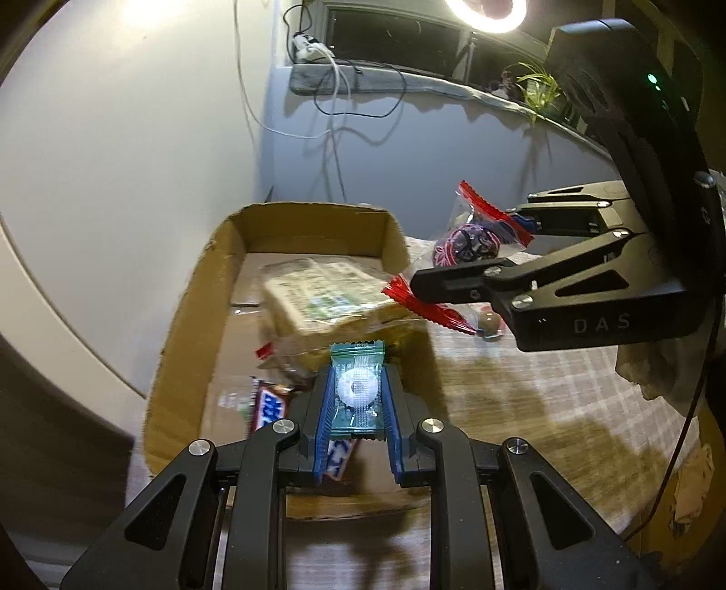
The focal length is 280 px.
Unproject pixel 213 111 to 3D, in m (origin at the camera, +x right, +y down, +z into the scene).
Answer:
(-0.192, -0.251, 0.270)

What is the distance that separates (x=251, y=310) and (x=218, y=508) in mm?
209

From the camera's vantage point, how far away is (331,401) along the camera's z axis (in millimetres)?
104

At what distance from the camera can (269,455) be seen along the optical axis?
0.209ft

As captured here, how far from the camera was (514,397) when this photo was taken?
216 millimetres

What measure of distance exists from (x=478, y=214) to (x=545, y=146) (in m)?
0.738

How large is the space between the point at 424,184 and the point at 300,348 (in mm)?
671

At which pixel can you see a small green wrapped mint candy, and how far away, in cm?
(357, 390), 11.6 cm

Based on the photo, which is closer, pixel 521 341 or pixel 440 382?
pixel 521 341

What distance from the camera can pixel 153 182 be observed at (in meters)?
0.191

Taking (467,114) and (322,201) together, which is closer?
(467,114)

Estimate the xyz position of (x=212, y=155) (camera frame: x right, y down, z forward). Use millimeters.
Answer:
(-198, -197, 304)

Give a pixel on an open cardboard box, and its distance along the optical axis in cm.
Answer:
(190, 291), 18.4 cm

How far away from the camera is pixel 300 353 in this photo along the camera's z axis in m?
0.151

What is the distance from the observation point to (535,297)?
78 mm

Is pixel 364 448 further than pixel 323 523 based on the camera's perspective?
Yes

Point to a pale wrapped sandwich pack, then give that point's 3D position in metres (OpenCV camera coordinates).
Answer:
(326, 291), at (-0.020, -0.006, 0.178)

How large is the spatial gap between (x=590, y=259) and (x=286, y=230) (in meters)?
0.273

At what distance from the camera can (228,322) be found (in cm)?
23.6

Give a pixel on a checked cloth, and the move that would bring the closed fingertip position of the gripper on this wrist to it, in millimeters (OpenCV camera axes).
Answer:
(522,409), offset (151, 64, 78)

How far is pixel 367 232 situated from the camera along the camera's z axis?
0.289m

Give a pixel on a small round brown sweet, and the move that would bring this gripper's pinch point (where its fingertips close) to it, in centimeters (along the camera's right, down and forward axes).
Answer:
[488, 322], offset (13.0, -1.4, 12.4)
